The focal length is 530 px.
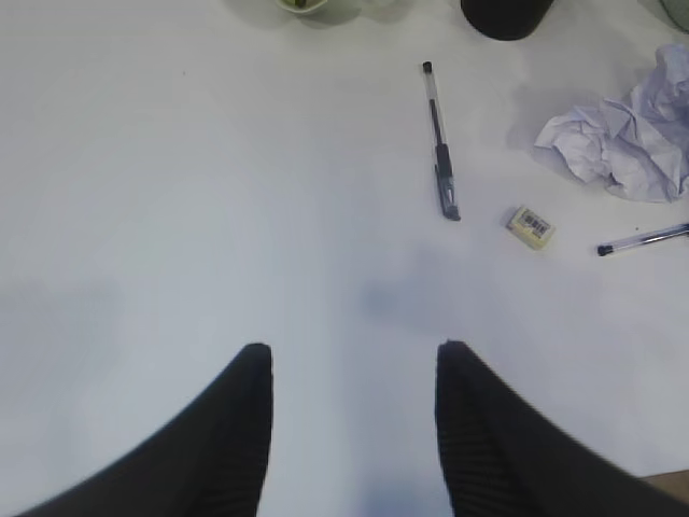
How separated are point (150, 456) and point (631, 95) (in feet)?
1.561

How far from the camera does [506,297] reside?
0.412 metres

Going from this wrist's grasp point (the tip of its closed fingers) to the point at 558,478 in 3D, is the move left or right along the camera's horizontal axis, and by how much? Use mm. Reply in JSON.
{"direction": "right", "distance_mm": 25}

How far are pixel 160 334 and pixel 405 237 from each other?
0.638 feet

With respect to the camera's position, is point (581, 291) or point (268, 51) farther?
point (268, 51)

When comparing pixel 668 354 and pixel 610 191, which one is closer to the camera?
pixel 668 354

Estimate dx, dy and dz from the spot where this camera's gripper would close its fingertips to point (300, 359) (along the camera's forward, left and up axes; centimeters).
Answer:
(25.6, 3.4, -5.2)

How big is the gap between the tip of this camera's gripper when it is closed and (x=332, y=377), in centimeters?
26.3

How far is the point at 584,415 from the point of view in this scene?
1.277ft

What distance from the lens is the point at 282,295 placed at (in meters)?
0.390

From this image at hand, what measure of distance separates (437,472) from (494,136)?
0.274 metres

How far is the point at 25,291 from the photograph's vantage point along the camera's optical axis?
1.212 ft

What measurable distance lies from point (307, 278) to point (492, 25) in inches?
11.39

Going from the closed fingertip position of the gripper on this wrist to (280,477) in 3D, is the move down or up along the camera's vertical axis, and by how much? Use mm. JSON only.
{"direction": "down", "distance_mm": 124}

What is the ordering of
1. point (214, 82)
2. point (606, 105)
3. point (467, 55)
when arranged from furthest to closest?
1. point (467, 55)
2. point (214, 82)
3. point (606, 105)

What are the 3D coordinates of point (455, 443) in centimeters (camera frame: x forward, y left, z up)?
(10.2, -2.1, -3.9)

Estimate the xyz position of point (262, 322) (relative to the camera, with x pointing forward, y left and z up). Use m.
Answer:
(0.382, 0.060, -0.059)

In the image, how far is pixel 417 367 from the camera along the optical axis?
385 mm

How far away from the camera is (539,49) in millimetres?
497

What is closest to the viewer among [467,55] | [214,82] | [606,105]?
[606,105]

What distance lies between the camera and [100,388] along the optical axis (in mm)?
355

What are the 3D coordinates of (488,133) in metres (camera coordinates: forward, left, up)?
(0.459, -0.124, 0.093)

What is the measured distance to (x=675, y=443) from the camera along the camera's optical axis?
0.391 m

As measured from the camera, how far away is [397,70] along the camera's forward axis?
46.9 centimetres

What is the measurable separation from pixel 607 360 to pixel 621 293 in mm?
57

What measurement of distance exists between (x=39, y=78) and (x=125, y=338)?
8.81 inches

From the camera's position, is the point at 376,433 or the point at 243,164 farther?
the point at 243,164
